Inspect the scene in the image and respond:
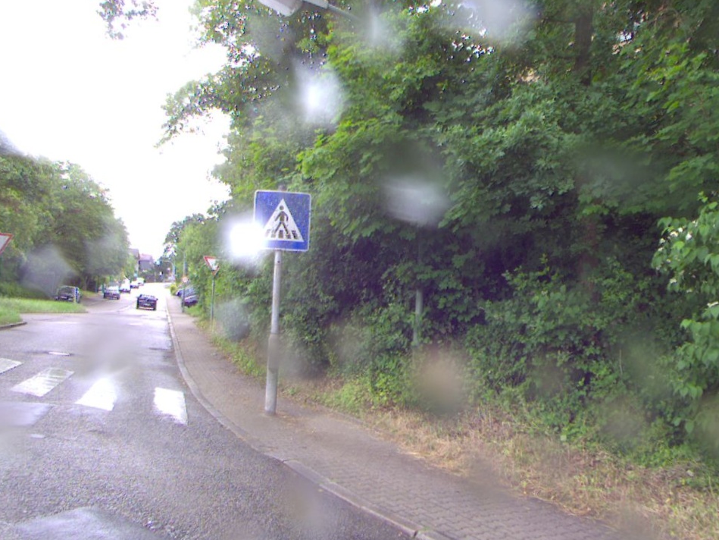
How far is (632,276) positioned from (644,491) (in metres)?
2.24

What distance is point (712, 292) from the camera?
6.58m

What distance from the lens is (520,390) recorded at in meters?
9.17

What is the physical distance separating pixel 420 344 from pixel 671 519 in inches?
196

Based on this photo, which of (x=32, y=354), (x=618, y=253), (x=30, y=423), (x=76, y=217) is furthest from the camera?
(x=76, y=217)

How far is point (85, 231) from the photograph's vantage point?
66.2 m

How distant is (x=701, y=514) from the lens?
6.28 metres

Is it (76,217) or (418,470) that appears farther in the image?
(76,217)

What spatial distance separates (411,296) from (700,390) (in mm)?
4694

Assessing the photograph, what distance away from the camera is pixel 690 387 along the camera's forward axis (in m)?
6.83

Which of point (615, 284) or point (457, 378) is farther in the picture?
point (457, 378)

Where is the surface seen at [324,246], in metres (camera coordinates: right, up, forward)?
(-0.59, 0.37, 12.74)

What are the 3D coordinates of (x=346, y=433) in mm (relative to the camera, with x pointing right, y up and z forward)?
(-173, -2084, 9765)

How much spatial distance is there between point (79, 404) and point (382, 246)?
4.83m

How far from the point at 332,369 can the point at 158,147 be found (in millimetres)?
20356

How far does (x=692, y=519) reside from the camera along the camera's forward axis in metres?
6.15

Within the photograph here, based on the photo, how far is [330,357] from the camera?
13.2 meters

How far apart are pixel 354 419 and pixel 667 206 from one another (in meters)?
5.01

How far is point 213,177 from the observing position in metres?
53.1

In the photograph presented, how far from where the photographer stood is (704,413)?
274 inches

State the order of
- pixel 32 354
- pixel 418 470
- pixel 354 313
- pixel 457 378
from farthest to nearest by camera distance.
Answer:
pixel 32 354, pixel 354 313, pixel 457 378, pixel 418 470

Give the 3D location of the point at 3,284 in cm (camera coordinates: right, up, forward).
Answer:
(-2930, -117, 6169)

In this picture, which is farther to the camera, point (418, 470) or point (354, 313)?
point (354, 313)
